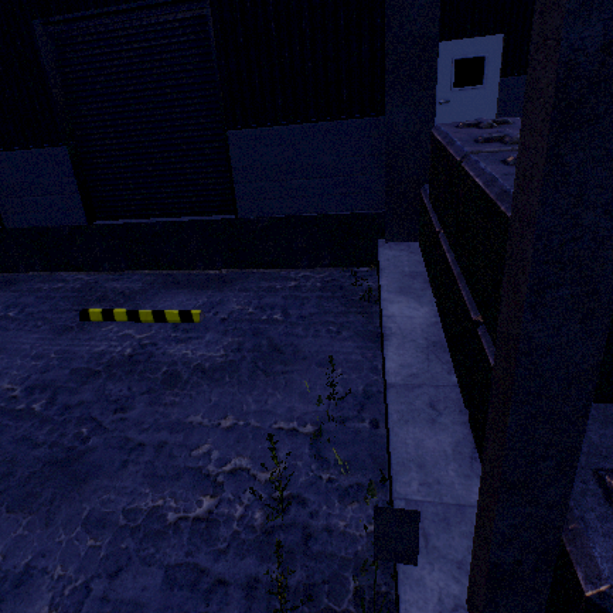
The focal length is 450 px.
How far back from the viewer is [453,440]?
3.79 metres

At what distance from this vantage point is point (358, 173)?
7.27 m

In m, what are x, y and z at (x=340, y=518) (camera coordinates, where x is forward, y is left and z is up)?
(3.80, -0.24, -1.66)

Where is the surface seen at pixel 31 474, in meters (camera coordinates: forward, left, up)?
(4.25, 2.68, -1.62)

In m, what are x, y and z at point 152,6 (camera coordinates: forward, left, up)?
(6.47, 2.41, 4.69)

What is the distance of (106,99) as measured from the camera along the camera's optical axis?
7262 mm

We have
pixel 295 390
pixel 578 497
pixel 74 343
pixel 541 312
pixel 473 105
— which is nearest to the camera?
pixel 541 312

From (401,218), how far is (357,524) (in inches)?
193

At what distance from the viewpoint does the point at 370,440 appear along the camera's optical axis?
459 cm

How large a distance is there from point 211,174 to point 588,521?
23.3 ft

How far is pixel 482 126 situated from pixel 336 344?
124 inches

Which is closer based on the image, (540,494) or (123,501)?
(540,494)

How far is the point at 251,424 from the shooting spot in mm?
4861

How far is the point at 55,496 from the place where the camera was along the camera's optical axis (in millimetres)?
4022

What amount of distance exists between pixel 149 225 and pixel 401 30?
5.22 metres

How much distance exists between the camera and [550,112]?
4.27 feet

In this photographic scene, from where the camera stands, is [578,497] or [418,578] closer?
[578,497]

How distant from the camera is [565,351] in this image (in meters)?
1.65

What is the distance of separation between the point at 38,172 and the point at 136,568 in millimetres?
7329

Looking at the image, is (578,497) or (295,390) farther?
(295,390)

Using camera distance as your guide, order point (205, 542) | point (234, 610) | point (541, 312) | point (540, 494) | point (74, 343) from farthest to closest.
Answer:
1. point (74, 343)
2. point (205, 542)
3. point (234, 610)
4. point (540, 494)
5. point (541, 312)

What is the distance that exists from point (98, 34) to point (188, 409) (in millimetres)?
6230

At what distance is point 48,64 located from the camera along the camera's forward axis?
687cm
